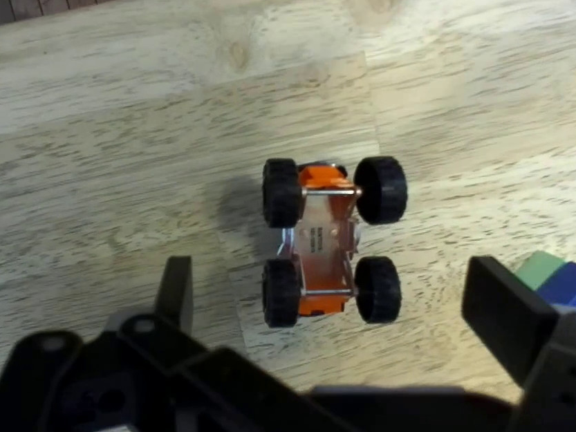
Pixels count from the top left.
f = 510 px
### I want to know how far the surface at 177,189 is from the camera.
Approximately 8.9 inches

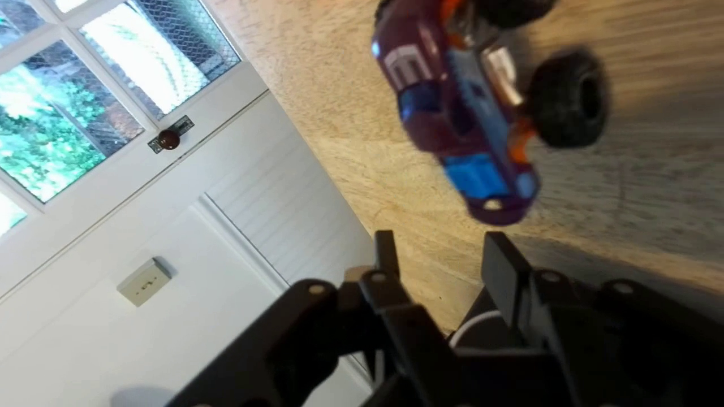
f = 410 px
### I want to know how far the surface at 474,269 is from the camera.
Approximately 10.9 inches

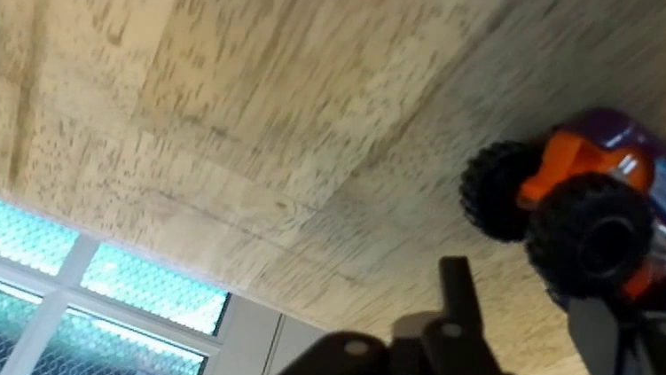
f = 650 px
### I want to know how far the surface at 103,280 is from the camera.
Approximately 54.1 inches

